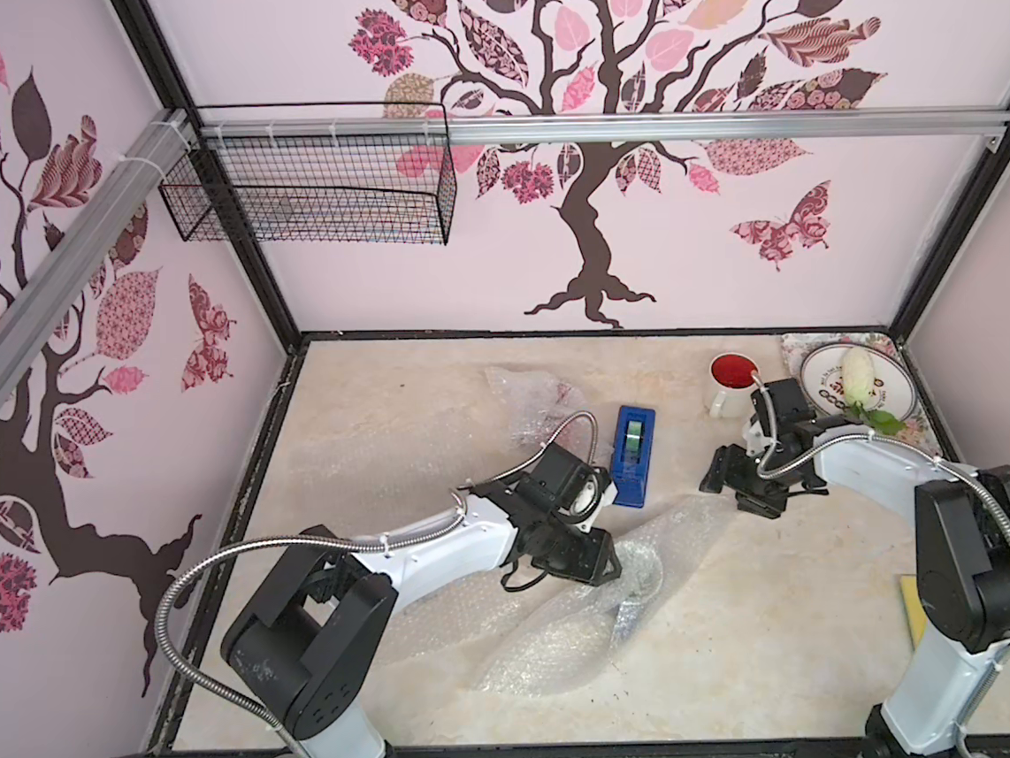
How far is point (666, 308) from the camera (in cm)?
123.6
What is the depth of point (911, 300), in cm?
120.0
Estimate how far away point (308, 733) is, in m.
0.463
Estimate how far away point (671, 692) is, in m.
0.825
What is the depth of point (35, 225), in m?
0.677
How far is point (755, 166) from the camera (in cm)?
103.5
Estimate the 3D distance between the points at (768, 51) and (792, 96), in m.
0.085
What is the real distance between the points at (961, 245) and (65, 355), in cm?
129.7
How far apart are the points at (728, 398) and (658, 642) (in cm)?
39.7
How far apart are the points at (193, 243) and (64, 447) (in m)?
0.312
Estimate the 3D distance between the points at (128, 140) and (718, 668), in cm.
103.1
